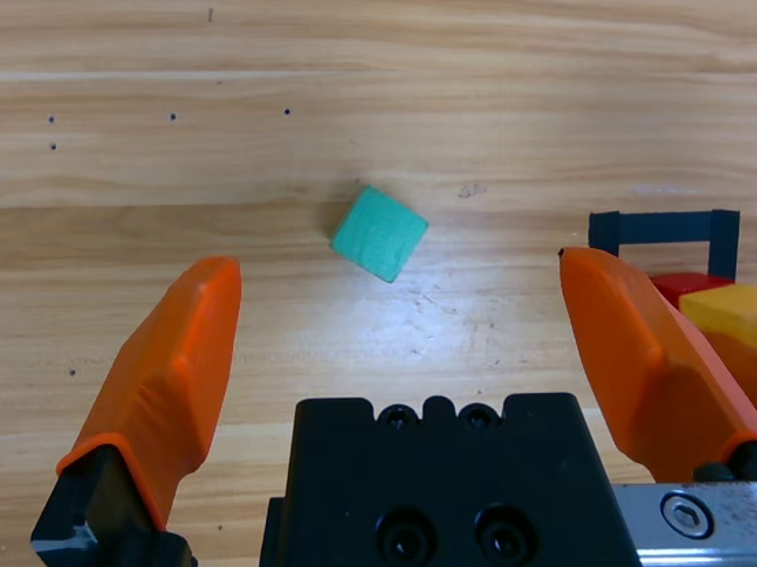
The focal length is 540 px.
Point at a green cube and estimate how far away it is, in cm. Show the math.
Location: (381, 233)
Edges: (348, 215), (411, 254)
Size in the image = √((411 − 348)² + (254 − 215)²) = 74 px
Real size ≈ 4.0 cm
Depth = focal length × real size / size in the image = 540 × 4.0 / 74 = 29.2 cm
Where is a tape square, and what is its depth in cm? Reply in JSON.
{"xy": [660, 228], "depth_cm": 34.6}
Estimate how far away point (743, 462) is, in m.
0.079
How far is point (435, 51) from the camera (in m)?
0.324
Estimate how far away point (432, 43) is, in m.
0.323
